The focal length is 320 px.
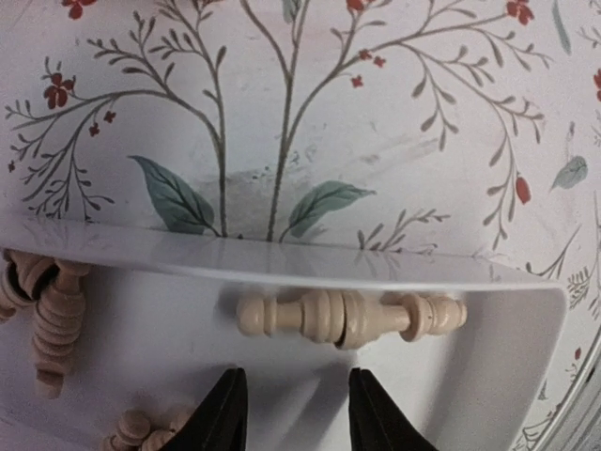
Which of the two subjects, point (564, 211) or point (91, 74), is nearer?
point (91, 74)

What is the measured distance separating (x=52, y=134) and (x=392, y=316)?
0.121 m

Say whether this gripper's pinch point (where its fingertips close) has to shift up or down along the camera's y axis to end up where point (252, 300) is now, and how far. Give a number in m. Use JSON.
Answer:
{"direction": "up", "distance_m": 0.031}

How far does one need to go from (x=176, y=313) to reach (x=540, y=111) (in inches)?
5.88

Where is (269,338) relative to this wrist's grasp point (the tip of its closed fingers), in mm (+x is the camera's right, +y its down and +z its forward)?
(-9, -16, 0)

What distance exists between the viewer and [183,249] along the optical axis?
70 millimetres

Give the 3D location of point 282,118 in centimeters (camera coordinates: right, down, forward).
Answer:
(-0.4, -2.9, 8.8)

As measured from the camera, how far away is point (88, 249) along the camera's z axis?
2.37 inches

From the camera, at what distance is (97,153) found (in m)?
0.084

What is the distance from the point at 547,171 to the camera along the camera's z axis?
0.098m

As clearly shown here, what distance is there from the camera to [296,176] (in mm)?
91

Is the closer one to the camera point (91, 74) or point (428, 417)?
point (91, 74)

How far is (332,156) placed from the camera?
9.1cm

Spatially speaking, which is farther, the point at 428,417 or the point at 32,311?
the point at 428,417

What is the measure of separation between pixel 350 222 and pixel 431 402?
79 mm

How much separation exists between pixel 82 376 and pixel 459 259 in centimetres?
13.7

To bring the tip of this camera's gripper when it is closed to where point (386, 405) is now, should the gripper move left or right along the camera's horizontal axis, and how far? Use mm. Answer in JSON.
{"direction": "right", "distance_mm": 22}

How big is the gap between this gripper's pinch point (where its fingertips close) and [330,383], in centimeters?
1.1

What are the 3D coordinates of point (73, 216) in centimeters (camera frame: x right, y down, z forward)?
(-7.2, -0.1, 8.6)

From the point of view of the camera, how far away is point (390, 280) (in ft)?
0.204

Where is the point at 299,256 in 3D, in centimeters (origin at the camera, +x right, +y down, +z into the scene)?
(0.0, 0.9, 7.7)

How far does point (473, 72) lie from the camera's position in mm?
91

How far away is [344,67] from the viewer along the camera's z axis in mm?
88

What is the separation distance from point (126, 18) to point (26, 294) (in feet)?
0.308

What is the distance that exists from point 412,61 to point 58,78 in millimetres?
117
